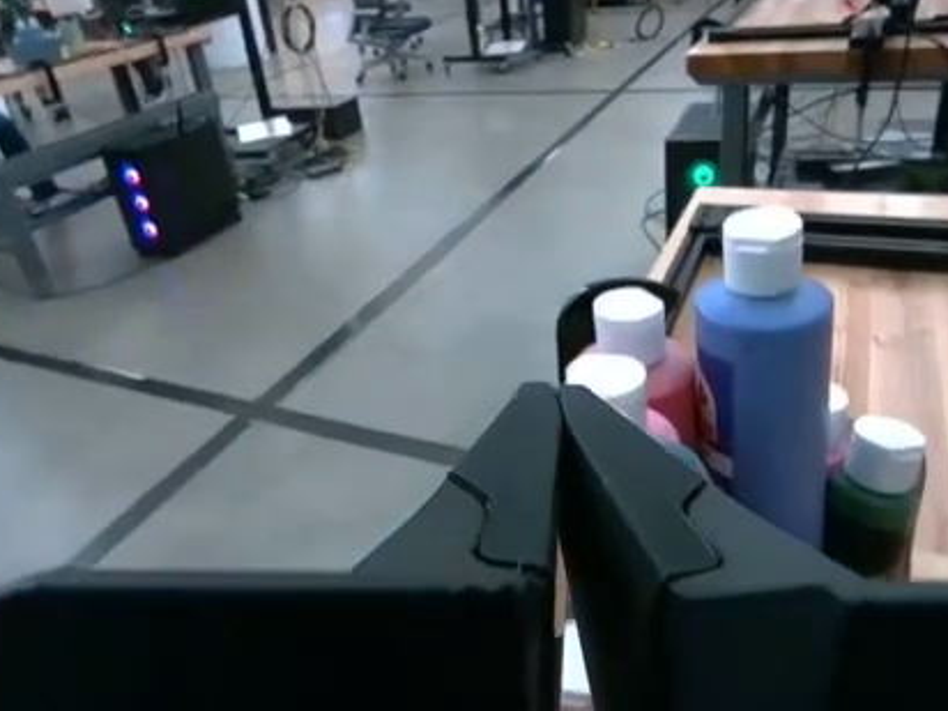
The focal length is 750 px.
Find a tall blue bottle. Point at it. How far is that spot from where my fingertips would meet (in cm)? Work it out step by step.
Where the fingertips would meet: at (554, 433), depth: about 11.0 cm
Tall blue bottle: at (765, 309), depth: about 26.5 cm
Ahead = object depth - fingertip depth = 26.5 - 11.0 = 15.5 cm
Right of the fingertips: about 8.9 cm
Down from the fingertips: about -1.7 cm
Straight-line distance = sqrt(ahead^2 + right^2 + down^2) = sqrt(15.5^2 + 8.9^2 + (-1.7)^2) = 18.0 cm
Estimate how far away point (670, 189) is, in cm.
233.6
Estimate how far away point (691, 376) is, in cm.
29.2
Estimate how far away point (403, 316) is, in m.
2.56
